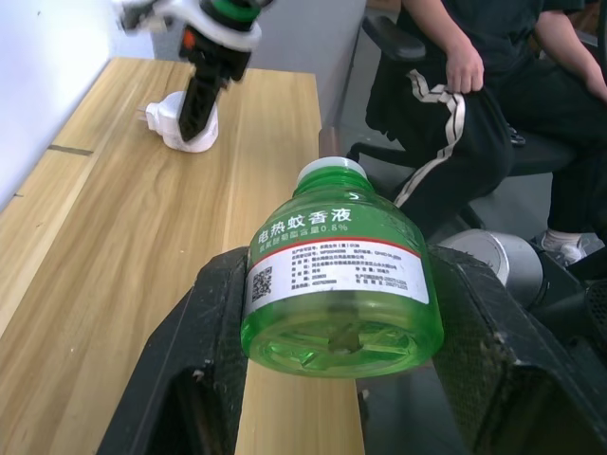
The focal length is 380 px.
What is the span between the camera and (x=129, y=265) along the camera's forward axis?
11.64 inches

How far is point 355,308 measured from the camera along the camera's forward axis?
64 mm

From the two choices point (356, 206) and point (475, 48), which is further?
point (475, 48)

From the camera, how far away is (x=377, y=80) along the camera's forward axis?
0.925 meters

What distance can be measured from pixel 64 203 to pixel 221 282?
1.064 feet

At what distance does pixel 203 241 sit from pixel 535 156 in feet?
2.964

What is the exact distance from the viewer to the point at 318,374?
0.306 ft

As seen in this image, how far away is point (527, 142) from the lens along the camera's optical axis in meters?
0.933

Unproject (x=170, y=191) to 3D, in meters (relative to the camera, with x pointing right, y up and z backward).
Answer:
(-0.129, 0.036, -0.357)

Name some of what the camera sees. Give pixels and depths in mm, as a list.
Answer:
- green bottle (340,274): 66 mm

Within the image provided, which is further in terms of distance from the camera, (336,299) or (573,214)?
(573,214)

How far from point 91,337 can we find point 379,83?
86.4 centimetres

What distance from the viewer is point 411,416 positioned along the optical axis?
783 mm

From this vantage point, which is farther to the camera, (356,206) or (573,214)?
(573,214)

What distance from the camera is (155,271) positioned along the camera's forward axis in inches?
11.64

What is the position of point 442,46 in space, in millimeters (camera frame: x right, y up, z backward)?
(318, 420, -859)

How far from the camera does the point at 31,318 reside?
0.845 ft

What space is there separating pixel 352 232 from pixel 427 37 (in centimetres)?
96.3
